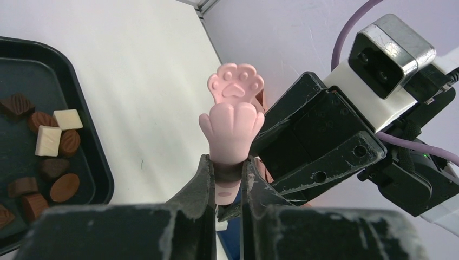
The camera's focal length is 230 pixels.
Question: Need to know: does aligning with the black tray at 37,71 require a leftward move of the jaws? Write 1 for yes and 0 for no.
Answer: 1

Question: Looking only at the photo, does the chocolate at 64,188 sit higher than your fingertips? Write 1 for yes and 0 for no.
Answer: 0.

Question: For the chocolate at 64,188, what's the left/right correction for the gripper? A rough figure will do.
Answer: Close to 20 centimeters to the left.

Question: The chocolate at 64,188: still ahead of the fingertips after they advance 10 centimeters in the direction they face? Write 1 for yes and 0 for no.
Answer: 0

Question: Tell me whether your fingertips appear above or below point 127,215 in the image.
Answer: In the image, the fingertips are above point 127,215.

